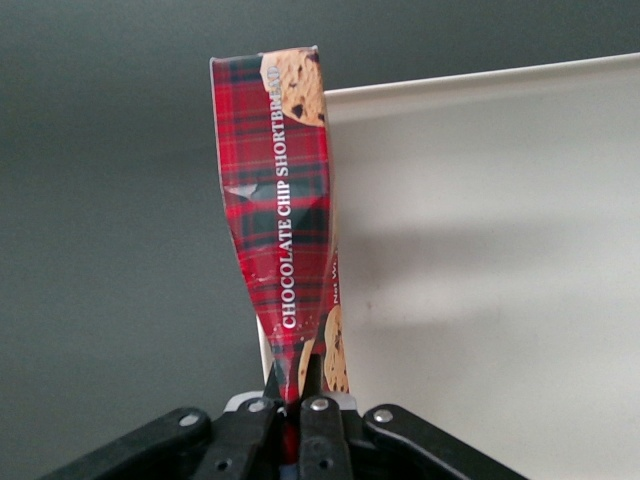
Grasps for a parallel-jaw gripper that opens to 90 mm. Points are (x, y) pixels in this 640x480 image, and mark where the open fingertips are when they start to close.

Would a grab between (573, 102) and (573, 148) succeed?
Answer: No

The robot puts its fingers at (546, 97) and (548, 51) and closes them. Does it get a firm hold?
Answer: Yes

